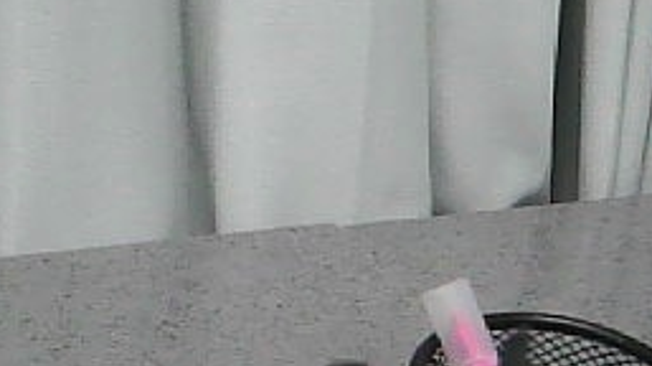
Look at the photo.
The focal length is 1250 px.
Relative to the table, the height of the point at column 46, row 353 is 0.000 metres.
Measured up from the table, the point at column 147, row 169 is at 0.038 metres.
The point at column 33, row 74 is 0.095 metres above the table.
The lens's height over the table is 0.290 metres.
